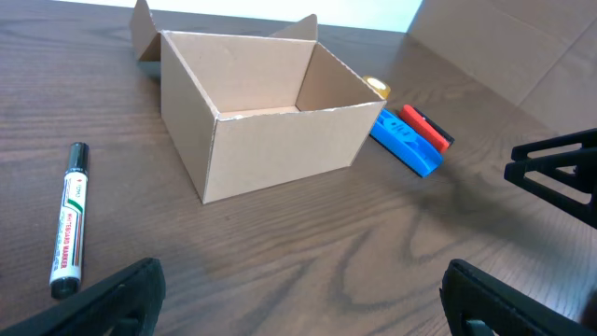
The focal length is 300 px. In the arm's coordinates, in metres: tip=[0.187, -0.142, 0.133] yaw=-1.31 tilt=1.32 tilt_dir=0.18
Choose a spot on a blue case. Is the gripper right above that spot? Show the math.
Blue case: pixel (395, 134)
Where the gripper would land: below the picture
Error right in the picture: about 0.177 m
Error up in the picture: about 0.305 m
Picture right, in the arm's axes = (cos(yaw), sin(yaw)) = (cos(-1.31), sin(-1.31)) = (0.258, -0.966)
Picture up, in the arm's axes = (-sin(yaw), cos(yaw)) = (0.966, 0.258)
Move = error right * picture right + error up * picture up = 0.177 * (0.258, -0.966) + 0.305 * (0.966, 0.258) = (0.340, -0.092) m
New position = tip + move = (0.187, -0.142) + (0.340, -0.092) = (0.527, -0.234) m
Distance to move = sqrt(0.340^2 + (-0.092)^2) = 0.352 m
Lined up (within 0.02 m)? 0.352 >= 0.02, so no
